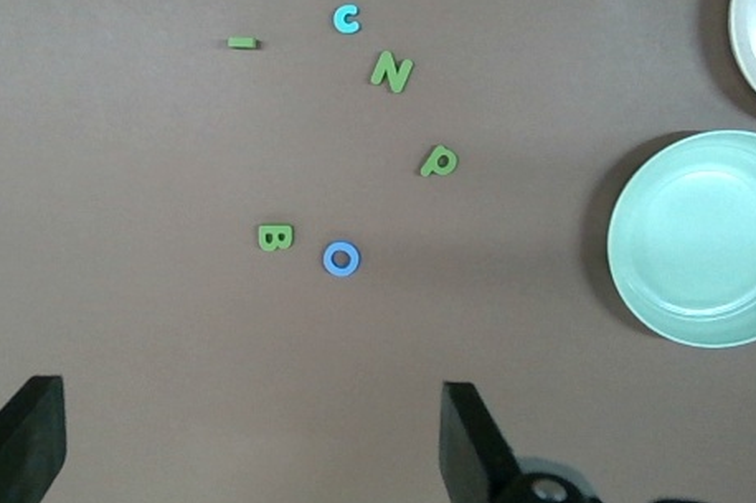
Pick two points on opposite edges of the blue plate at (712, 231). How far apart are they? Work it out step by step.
Real size ≈ 19.7 cm
Edges: (712, 132), (712, 347)
Size in pixels = 347 − 132 = 215 px
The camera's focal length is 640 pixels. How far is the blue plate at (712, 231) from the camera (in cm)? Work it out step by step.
Distance from the camera = focal length × real size ÷ size in pixels = 640 × 19.7 ÷ 215 = 58.6 cm
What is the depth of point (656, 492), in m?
0.618
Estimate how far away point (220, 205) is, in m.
0.604
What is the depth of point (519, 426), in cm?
61.6
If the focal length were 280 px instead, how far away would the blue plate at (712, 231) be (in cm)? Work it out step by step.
Distance from the camera = focal length × real size ÷ size in pixels = 280 × 19.7 ÷ 215 = 25.7 cm
